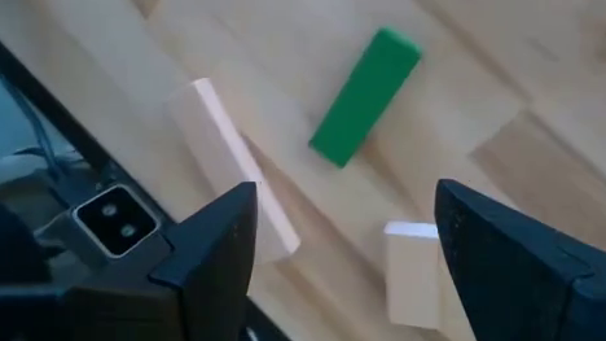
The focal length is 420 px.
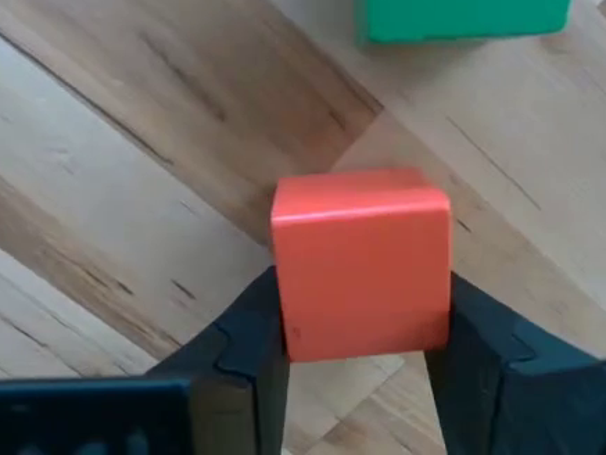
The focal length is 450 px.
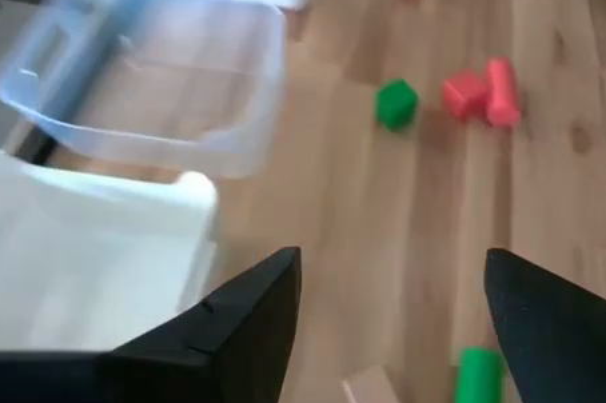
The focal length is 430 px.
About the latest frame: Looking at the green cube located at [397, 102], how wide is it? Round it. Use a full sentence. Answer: The green cube located at [397, 102] is roughly 4 cm across.
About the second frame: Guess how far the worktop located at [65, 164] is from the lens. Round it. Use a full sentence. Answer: In camera coordinates, the worktop located at [65, 164] has a depth of 10 cm.
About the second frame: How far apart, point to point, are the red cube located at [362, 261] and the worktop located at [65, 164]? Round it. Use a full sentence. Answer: A string stretched from the red cube located at [362, 261] to the worktop located at [65, 164] would measure 7 cm.
